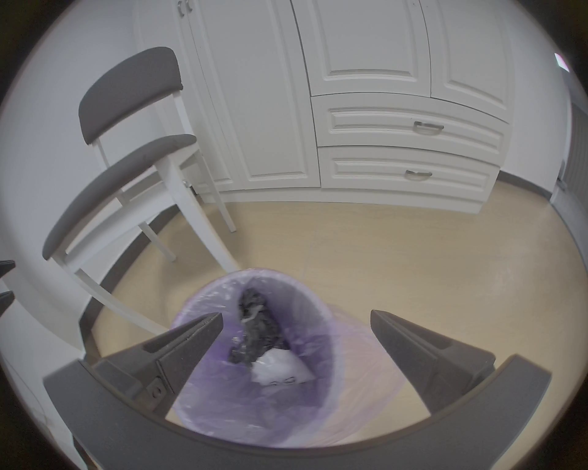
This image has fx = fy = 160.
Is point (x=309, y=232) further away from the camera than point (x=429, y=305)?
yes
What's the depth to point (x=347, y=122)?
The depth of point (x=347, y=122) is 45.1 cm.
which of point (x=394, y=277) and point (x=294, y=219) does the camera see from farther away
Seen from the camera, of point (x=394, y=277) and point (x=294, y=219) the further one is point (x=294, y=219).
